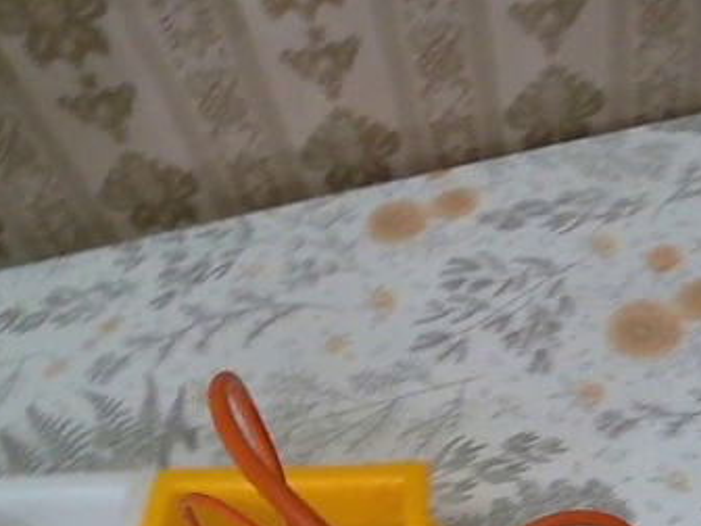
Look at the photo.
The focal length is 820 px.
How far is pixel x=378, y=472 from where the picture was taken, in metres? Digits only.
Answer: 0.330
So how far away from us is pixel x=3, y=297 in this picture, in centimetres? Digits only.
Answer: 58.5
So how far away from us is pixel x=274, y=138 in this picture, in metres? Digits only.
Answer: 0.560
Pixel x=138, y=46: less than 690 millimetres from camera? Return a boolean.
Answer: true
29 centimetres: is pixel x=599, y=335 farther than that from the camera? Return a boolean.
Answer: true
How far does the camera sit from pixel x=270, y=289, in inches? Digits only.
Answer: 20.9
